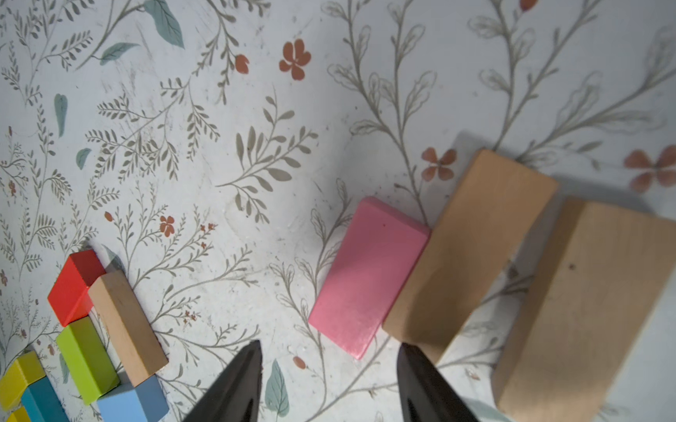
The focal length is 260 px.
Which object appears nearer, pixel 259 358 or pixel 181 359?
pixel 259 358

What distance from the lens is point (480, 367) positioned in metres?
0.109

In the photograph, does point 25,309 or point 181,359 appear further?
point 25,309

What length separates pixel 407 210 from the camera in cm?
11.3

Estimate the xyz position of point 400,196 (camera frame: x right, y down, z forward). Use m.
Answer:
(0.027, -0.006, 0.113)

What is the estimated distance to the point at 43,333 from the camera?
258 mm

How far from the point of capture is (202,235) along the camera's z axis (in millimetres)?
160

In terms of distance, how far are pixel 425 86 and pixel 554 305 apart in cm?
8.5

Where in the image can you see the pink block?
(368, 278)

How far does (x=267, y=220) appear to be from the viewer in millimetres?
140

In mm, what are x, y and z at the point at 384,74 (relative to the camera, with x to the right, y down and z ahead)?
(19, -53, 109)

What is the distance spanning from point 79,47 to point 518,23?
0.870 feet

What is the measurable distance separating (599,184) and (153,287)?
0.806ft

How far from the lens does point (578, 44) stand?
0.282 ft

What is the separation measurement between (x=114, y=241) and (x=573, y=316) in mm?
267

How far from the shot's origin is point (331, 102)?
11.9cm

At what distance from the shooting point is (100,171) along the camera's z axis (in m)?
0.189

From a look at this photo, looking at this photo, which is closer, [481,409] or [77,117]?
[481,409]
